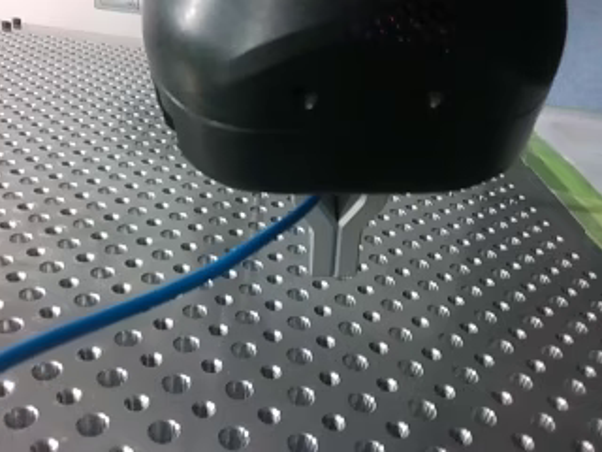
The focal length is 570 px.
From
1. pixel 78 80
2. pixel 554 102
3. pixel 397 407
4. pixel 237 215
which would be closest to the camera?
pixel 397 407

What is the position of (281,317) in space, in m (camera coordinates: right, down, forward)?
(-0.008, 0.035, 0.220)

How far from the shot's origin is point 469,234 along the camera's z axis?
0.319 metres

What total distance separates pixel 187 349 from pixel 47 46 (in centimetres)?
50.9

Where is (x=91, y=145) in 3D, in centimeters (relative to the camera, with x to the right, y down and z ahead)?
(-13.0, -5.0, 35.4)

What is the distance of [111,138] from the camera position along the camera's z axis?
1.224 feet

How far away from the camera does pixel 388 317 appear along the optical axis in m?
0.231

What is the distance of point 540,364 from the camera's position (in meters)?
0.218

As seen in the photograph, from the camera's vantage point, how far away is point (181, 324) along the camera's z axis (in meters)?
0.206

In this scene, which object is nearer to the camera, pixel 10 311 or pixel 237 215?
pixel 10 311

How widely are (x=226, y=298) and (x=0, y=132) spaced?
8.55 inches

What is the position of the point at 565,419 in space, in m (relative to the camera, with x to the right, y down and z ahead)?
(0.088, 0.064, 0.192)

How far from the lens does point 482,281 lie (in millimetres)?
272

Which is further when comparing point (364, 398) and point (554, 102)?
point (554, 102)

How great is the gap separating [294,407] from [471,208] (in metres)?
0.216

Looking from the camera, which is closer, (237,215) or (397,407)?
(397,407)

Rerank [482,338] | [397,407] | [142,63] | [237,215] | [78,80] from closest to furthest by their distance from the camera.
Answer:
[397,407]
[482,338]
[237,215]
[78,80]
[142,63]

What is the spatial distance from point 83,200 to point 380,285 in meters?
0.153

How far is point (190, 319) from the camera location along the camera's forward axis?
210 mm

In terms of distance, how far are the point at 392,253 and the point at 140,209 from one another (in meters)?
0.129

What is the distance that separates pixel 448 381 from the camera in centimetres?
20.0

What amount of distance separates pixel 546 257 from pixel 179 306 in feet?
0.646

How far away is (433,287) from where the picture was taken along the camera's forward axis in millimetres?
262
